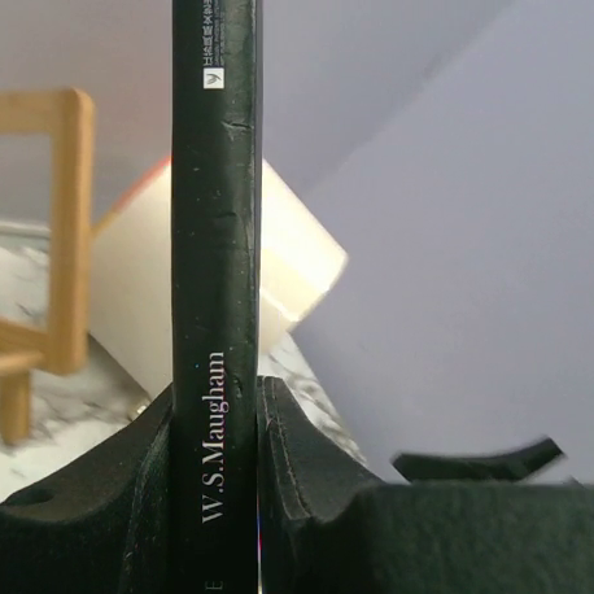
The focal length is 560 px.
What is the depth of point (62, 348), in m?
0.41
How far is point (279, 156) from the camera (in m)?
0.77
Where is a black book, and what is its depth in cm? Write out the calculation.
Position in the image: (217, 94)
Edge pixels: (173, 311), (257, 311)
Apparent span = 257 - 173 = 84 px
True span ≈ 1.6 cm
Depth = focal length × true span / apparent span = 560 × 1.6 / 84 = 10.7 cm
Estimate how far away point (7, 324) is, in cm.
43.6
